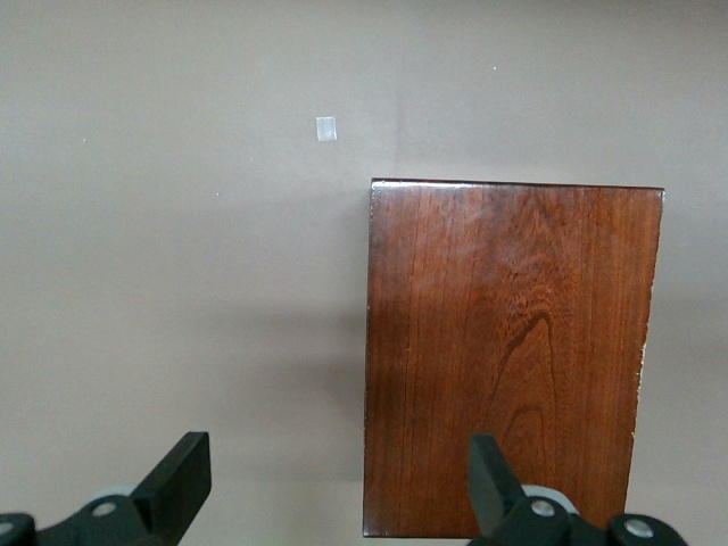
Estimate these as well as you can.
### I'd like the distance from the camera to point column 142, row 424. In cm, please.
62.6

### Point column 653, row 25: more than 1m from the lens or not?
no

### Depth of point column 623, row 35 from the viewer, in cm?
55.8

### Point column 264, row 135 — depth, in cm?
57.0

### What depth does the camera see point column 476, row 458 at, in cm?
14.4

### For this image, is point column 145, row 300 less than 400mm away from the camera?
no

